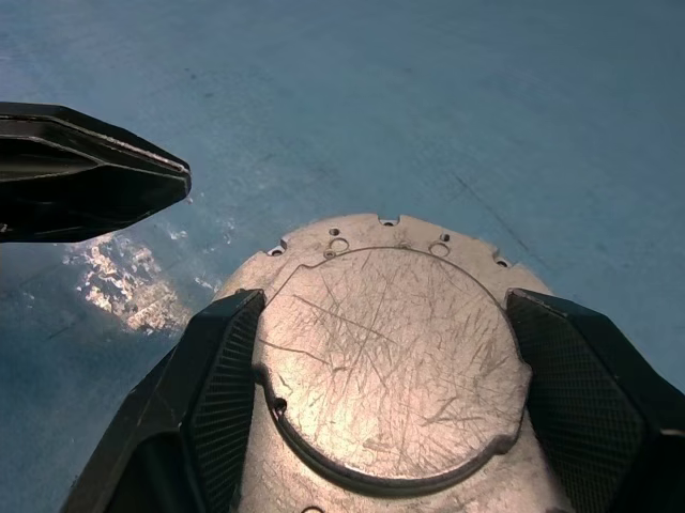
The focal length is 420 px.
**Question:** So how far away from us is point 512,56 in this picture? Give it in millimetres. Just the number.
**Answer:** 243

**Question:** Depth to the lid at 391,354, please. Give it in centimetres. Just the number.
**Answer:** 9.0

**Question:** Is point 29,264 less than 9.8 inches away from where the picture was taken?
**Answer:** yes

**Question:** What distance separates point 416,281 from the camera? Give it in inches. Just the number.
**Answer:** 4.0

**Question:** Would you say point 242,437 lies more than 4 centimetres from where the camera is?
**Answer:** yes

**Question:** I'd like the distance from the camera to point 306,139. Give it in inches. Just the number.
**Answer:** 7.6

